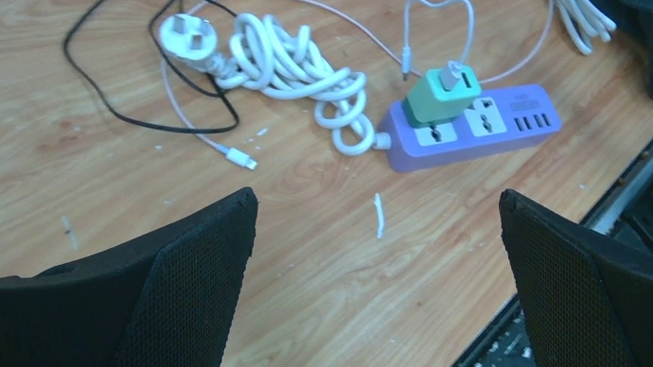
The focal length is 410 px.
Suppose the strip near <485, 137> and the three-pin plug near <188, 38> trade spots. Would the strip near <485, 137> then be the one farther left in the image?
Yes
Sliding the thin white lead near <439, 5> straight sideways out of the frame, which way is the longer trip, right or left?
Left
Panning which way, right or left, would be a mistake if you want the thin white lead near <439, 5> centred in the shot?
Left
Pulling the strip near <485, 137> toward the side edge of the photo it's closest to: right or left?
Right
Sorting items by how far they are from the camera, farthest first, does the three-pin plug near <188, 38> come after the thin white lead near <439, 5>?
Yes
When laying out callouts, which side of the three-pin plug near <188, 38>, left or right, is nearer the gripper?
Right
